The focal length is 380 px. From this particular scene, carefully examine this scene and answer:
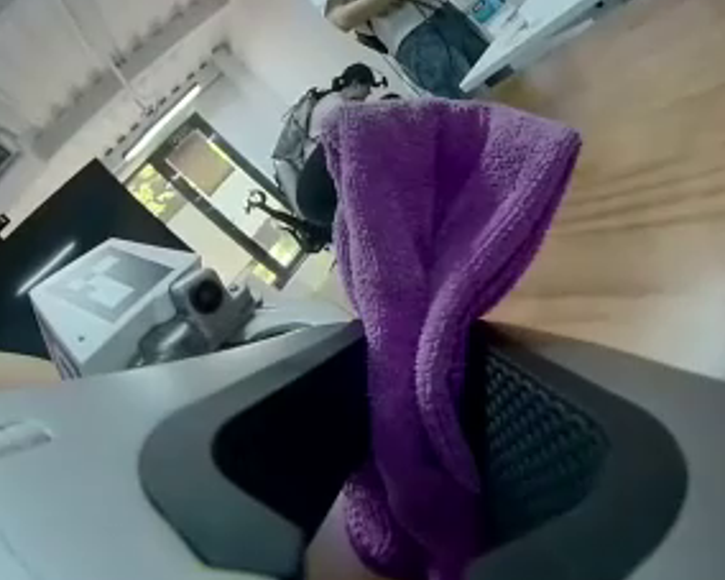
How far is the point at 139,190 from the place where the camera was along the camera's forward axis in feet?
13.490

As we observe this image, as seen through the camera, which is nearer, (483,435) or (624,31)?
(483,435)

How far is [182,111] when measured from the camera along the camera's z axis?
4017mm

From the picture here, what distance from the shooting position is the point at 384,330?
0.350 feet

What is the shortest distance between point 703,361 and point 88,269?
0.282 meters

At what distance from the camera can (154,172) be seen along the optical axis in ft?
13.445

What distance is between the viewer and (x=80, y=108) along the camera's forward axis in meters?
2.930

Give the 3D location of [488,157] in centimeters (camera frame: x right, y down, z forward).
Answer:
(3.4, -3.4, 9.6)

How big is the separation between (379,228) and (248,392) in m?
0.051

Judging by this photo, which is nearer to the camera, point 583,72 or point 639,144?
point 639,144

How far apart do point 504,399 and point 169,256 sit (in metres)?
0.199

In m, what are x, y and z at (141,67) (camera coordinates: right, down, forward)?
(-2.142, -1.850, 2.988)

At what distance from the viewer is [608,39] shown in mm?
282

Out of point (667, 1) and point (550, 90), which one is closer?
point (667, 1)

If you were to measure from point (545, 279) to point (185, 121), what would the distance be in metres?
4.775

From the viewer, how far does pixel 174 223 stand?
4.249m

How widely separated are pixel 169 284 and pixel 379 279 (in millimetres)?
145

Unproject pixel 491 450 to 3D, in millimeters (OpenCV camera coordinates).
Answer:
(32, 45, 104)

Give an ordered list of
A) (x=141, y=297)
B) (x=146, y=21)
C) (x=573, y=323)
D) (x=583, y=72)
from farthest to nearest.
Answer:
(x=146, y=21)
(x=583, y=72)
(x=141, y=297)
(x=573, y=323)

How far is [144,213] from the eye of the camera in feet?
5.822

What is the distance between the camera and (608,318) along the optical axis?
155mm

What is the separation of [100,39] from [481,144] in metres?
3.668

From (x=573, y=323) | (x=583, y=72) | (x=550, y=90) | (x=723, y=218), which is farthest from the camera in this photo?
(x=550, y=90)
